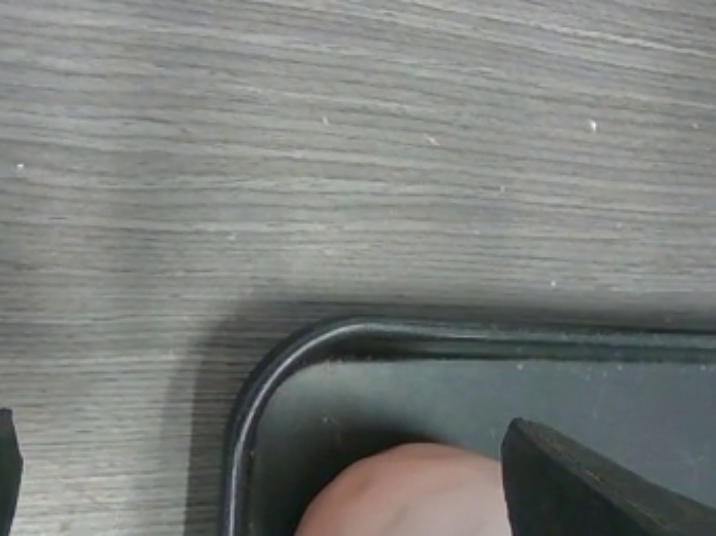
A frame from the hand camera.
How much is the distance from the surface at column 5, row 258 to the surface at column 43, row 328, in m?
0.020 metres.
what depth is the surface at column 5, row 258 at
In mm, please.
200 millimetres.
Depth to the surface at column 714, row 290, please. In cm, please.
31.6 centimetres.
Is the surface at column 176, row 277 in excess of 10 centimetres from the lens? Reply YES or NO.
YES.
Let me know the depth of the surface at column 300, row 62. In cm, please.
23.3 centimetres.
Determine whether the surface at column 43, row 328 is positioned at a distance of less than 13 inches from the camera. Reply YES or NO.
YES.
